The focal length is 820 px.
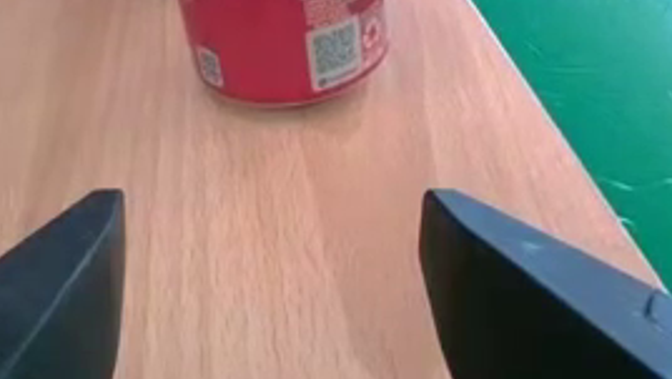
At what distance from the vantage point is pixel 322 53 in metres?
0.252

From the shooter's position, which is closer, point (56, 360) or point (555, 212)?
point (56, 360)

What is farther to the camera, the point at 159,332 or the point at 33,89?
the point at 33,89

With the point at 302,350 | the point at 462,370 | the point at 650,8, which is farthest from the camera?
the point at 650,8

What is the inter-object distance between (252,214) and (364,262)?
0.036 m

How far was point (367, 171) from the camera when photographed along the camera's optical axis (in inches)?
9.36

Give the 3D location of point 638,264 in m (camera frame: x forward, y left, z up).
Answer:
(0.205, -0.070, -0.017)

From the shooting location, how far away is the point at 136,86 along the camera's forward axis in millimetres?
277

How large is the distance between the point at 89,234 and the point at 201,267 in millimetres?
130

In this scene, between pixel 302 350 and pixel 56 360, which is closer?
pixel 56 360

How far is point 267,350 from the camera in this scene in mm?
195

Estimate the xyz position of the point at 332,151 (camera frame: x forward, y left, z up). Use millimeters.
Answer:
(246, 2, 12)

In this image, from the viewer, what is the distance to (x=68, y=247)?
0.273 ft

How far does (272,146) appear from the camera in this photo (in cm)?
24.9

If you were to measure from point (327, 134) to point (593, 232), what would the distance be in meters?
0.081

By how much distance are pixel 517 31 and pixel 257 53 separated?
0.518 ft

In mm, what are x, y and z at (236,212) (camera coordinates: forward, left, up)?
(230, 29, -6)

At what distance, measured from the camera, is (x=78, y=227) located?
0.089 meters

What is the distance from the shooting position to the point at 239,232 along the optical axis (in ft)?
0.734

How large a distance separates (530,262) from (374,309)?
119 mm

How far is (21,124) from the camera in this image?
264mm

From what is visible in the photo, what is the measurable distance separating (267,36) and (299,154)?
3.7cm

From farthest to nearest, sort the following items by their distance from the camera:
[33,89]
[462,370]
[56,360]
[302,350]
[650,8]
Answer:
[650,8]
[33,89]
[302,350]
[462,370]
[56,360]
